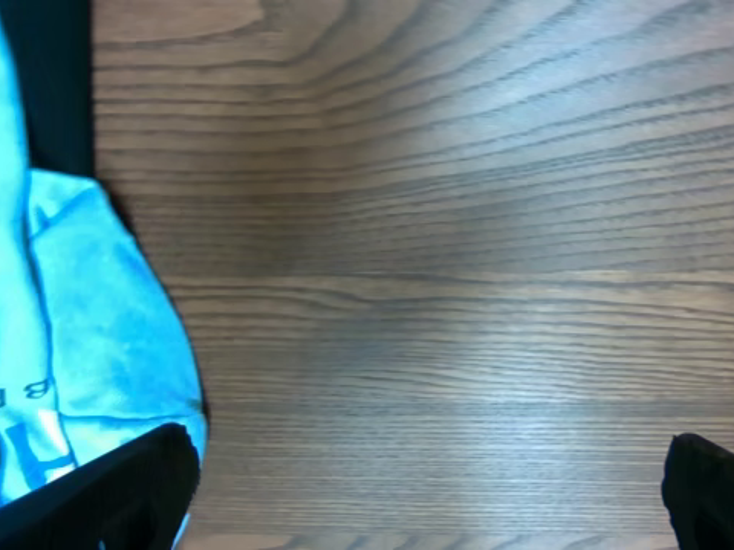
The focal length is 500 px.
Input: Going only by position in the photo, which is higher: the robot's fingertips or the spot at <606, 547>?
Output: the robot's fingertips
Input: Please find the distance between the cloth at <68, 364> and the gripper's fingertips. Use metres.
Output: about 0.233 m
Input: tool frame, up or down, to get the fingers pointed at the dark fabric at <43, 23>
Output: up
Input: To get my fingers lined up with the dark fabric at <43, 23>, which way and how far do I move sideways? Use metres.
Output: 0.154 m to the left
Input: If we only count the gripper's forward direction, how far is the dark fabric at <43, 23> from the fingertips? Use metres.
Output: about 0.149 m
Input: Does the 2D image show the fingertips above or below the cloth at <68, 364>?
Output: below
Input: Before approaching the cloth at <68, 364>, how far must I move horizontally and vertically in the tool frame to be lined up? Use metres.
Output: 0.180 m to the left, then 0.074 m down
